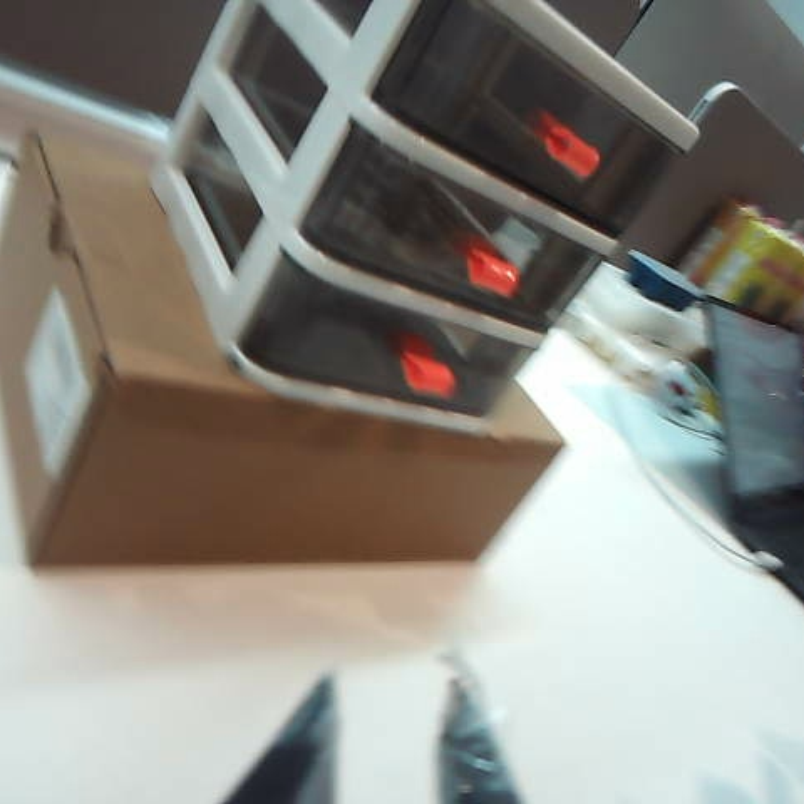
Query: Looking down the gripper's axis, how far ahead of the tips is the box near <253, 451>, in inches? Number only.
Result: 7.2
Query: From the wrist camera, does the box near <253, 451> show up left or right of the gripper?
Result: left
